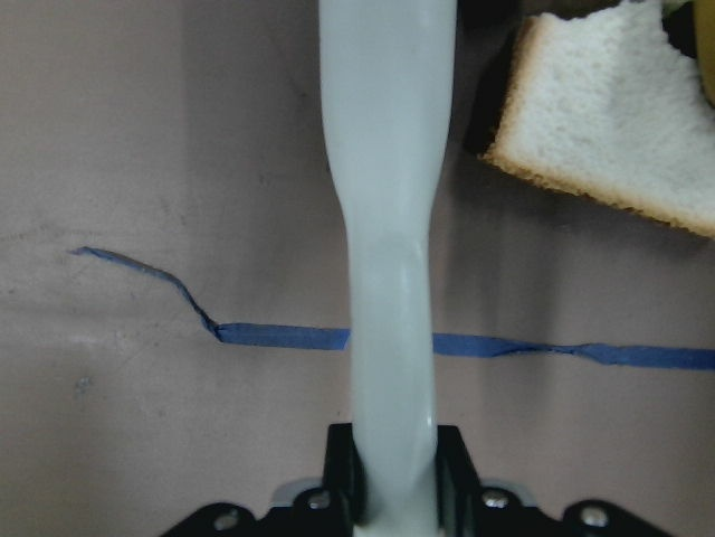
* **the spot at pixel x=57, y=177 range from camera:** 217 millimetres
* **depth of the spot at pixel x=397, y=488:** 136 millimetres
* **the spot at pixel x=657, y=40 depth:** 180 millimetres
* **depth to the spot at pixel x=373, y=206:** 143 millimetres
* **distance from camera to the spot at pixel x=316, y=434:** 237 millimetres
* **estimated depth of the spot at pixel x=127, y=78:** 209 millimetres
* **distance camera to the spot at pixel x=182, y=244:** 221 millimetres
